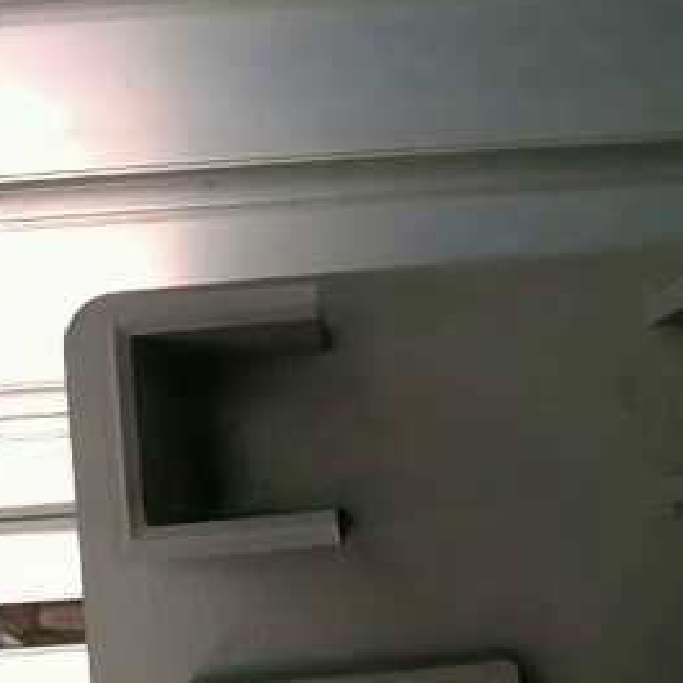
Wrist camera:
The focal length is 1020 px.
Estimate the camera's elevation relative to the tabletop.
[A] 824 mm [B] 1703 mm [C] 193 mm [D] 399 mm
[C]
